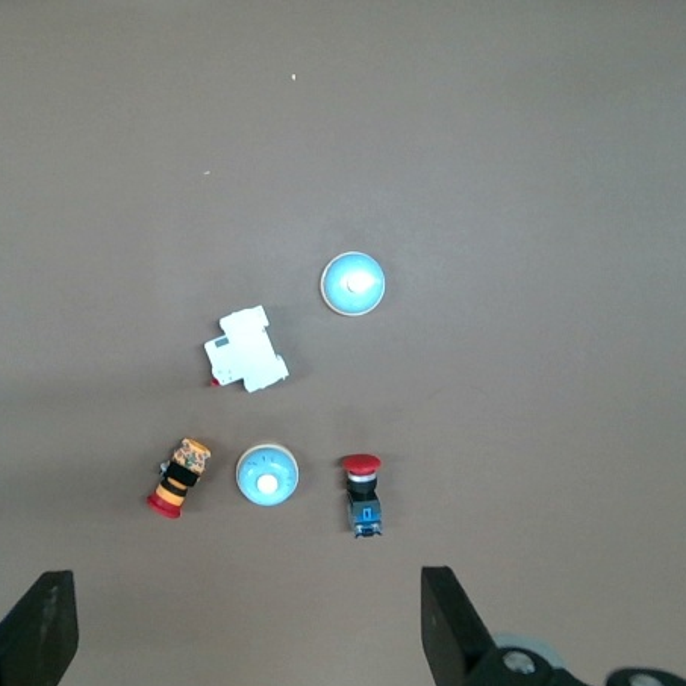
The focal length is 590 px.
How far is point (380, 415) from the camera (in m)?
0.616
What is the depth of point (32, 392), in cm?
59.8
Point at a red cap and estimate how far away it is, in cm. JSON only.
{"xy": [362, 465], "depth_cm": 59.0}
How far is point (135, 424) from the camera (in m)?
0.606
